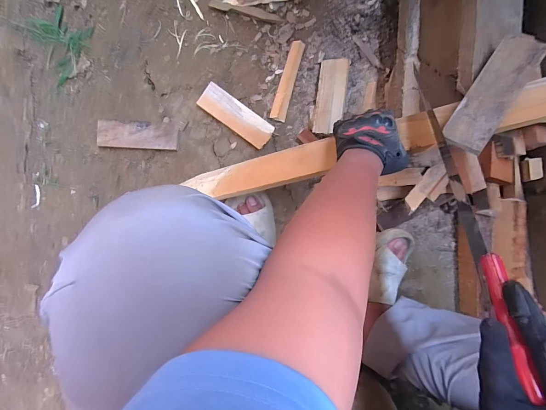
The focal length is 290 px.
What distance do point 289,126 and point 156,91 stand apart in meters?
0.315

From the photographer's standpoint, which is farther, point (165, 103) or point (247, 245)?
point (165, 103)

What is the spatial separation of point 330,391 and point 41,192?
2.500 ft

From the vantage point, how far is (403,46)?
0.589 metres

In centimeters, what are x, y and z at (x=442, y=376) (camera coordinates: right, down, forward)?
(27.3, 27.6, 47.4)

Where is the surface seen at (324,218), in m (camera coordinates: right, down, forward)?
(0.044, 0.011, 0.254)

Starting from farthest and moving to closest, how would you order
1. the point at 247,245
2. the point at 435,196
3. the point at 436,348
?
1. the point at 435,196
2. the point at 436,348
3. the point at 247,245

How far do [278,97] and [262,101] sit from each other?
0.038 metres

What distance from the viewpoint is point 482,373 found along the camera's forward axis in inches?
10.85

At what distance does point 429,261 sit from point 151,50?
2.663ft

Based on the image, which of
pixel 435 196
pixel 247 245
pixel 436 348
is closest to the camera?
pixel 247 245

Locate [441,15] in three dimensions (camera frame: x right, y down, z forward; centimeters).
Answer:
(30.7, -34.5, 53.6)

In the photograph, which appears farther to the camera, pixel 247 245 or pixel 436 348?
pixel 436 348

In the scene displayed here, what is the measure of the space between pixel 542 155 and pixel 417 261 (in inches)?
13.03

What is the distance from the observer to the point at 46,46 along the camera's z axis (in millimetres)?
656

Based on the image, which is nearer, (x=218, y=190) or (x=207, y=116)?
(x=218, y=190)

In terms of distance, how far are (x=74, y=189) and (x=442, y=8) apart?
83.3 cm

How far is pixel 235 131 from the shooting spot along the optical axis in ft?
2.177

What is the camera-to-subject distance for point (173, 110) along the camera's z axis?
669 millimetres

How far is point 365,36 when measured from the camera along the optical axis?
26.60 inches

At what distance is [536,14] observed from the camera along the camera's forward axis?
2.042 ft

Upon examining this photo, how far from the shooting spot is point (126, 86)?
670mm

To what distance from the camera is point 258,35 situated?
2.192 ft
